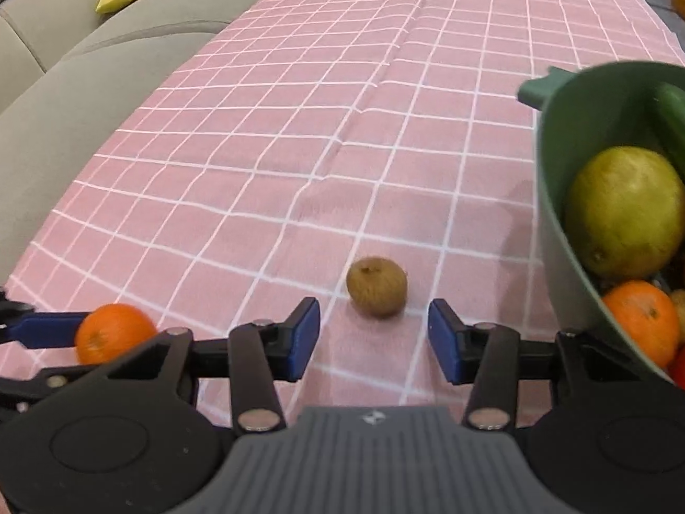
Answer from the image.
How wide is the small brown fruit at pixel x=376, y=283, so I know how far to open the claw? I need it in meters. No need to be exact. Looks like 0.03 m.
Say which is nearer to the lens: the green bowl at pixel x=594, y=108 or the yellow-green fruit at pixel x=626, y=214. The yellow-green fruit is nearer the lens.
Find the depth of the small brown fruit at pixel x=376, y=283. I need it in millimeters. Estimated at 172 mm.
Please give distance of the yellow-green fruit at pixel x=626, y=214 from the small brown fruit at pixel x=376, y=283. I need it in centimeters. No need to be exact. ~11 cm
